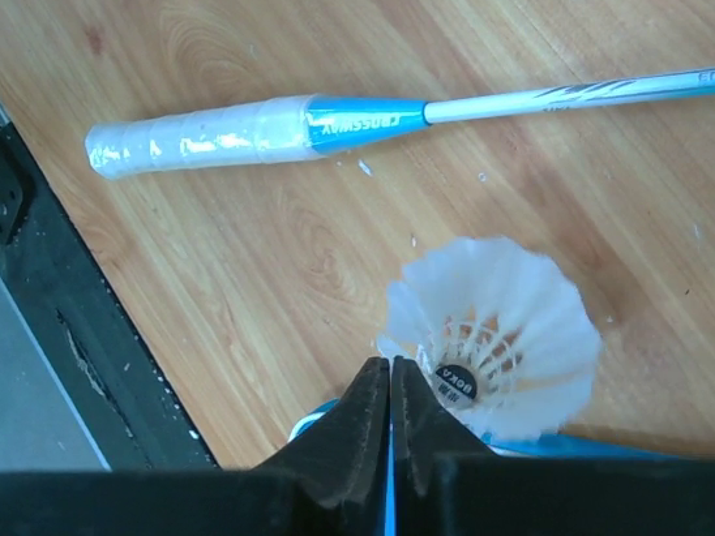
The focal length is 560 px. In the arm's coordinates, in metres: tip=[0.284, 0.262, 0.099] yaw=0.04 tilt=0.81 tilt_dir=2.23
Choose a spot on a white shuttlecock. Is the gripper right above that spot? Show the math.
White shuttlecock: pixel (491, 322)
Spot straight below the gripper: (490, 305)
Offset right in the image ≈ 0.025 m
Offset up in the image ≈ 0.012 m (as if seen from straight overhead; perspective puts the point's pixel below the landing spot)
Image right, in the arm's axes = (cos(yaw), sin(yaw)) = (cos(0.04), sin(0.04)) = (0.999, 0.040)
Image up, in the arm's axes = (-sin(yaw), cos(yaw)) = (-0.040, 0.999)
Move = offset right * image right + offset up * image up = 0.025 * (0.999, 0.040) + 0.012 * (-0.040, 0.999) = (0.024, 0.013) m
Target = tip + move = (0.284, 0.262) + (0.024, 0.013) = (0.308, 0.275) m
Distance to move = sqrt(0.024^2 + 0.013^2) = 0.027 m
Lined up (within 0.02 m)? 0.027 >= 0.02, so no
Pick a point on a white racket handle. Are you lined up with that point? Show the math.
White racket handle: pixel (256, 132)
Spot straight below the gripper: (490, 305)
Offset right in the image ≈ -0.094 m
Offset up in the image ≈ 0.068 m
Image right, in the arm's axes = (cos(yaw), sin(yaw)) = (cos(0.04), sin(0.04)) = (0.999, 0.040)
Image up, in the arm's axes = (-sin(yaw), cos(yaw)) = (-0.040, 0.999)
Move = offset right * image right + offset up * image up = -0.094 * (0.999, 0.040) + 0.068 * (-0.040, 0.999) = (-0.097, 0.064) m
Target = tip + move = (0.284, 0.262) + (-0.097, 0.064) = (0.187, 0.326) m
Distance to move = sqrt((-0.097)^2 + 0.064^2) = 0.116 m
Lined up (within 0.02 m)? 0.116 >= 0.02, so no
